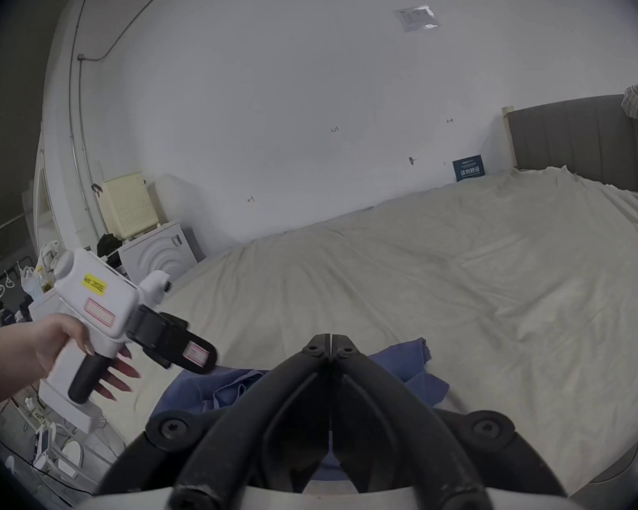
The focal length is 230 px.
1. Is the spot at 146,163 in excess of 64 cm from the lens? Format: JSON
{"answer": true}
